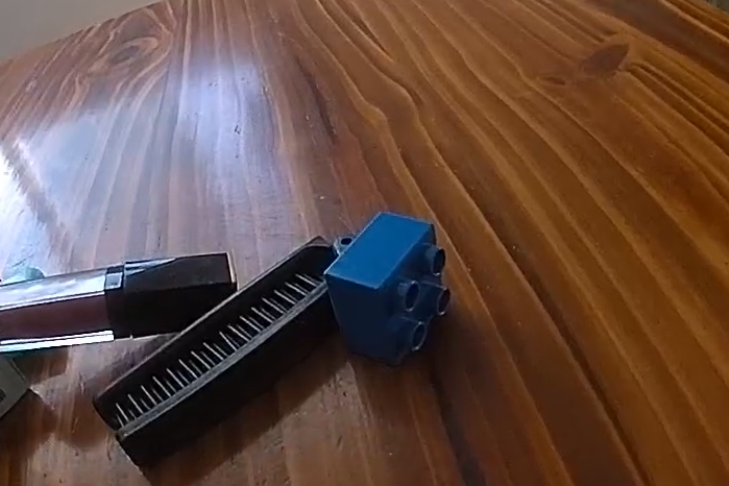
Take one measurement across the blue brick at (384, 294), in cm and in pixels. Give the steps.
Actual size ≈ 4.2 cm
Edges: (347, 342), (434, 232)
Size in the image = sqrt((434 - 347)^2 + (342 - 232)^2) = 140 px
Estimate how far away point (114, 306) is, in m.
0.199
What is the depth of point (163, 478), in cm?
18.1
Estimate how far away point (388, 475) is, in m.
0.165
